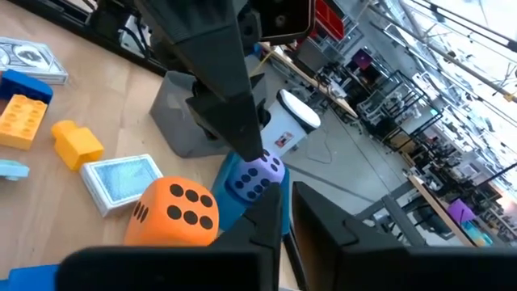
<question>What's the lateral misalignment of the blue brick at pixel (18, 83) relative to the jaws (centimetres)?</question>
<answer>Left: 29.1cm</answer>
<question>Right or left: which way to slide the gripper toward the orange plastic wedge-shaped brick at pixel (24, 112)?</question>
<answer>Left</answer>
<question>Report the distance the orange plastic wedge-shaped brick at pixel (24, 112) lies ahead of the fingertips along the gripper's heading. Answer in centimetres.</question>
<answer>19.2cm</answer>
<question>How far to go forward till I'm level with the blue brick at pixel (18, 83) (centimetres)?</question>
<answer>21.2cm</answer>
